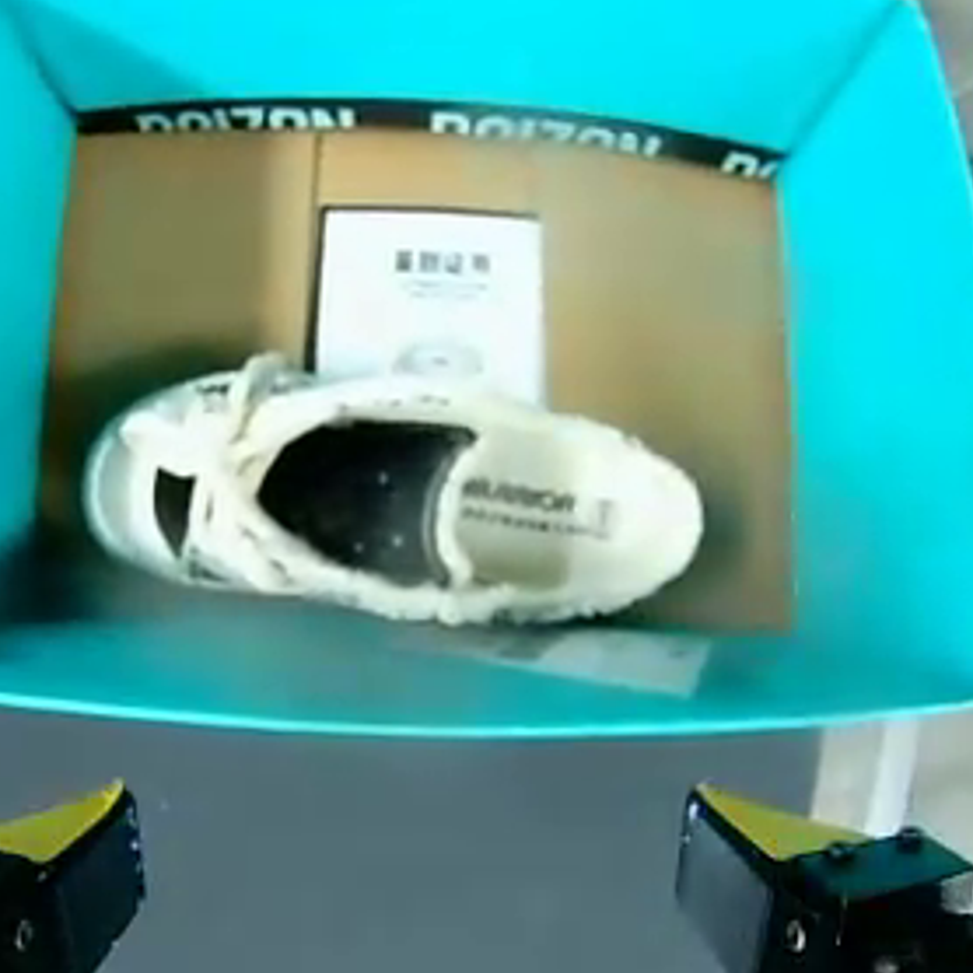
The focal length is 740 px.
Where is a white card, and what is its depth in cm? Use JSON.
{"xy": [432, 292], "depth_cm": 34.6}
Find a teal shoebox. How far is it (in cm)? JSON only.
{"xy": [75, 29], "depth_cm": 24.8}
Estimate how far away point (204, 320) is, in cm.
34.4
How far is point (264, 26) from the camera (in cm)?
26.0
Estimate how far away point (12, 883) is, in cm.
7.0
